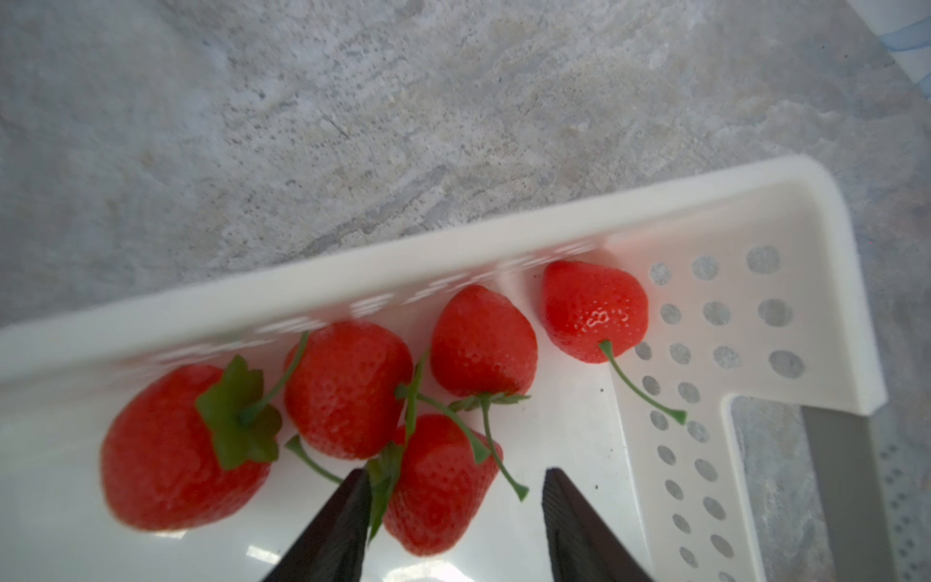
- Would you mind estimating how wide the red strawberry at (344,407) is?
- roughly 33 mm
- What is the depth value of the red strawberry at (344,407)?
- roughly 92 mm
